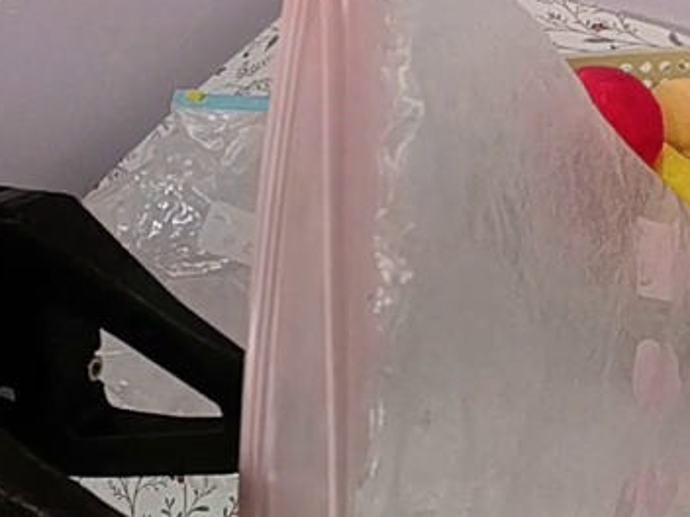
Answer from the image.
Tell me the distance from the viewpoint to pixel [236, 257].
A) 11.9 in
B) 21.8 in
B
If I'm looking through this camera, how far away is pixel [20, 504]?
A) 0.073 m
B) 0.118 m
A
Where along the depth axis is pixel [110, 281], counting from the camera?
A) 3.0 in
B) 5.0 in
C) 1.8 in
B
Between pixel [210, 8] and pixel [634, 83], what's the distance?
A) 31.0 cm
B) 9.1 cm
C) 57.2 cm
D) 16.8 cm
C
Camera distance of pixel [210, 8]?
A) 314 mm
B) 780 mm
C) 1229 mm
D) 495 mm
B
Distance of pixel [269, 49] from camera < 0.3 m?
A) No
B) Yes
A
